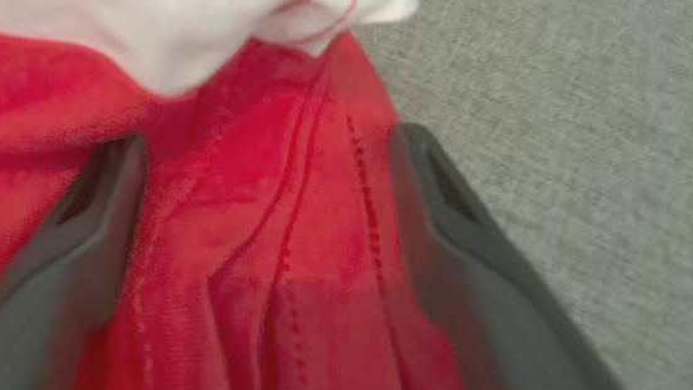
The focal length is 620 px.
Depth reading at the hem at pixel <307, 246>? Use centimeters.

Approximately 9.7 centimetres

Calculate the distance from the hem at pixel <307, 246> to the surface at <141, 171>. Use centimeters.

Approximately 2.8 centimetres

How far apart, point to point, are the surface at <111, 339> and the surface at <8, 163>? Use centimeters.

Approximately 3.0 centimetres

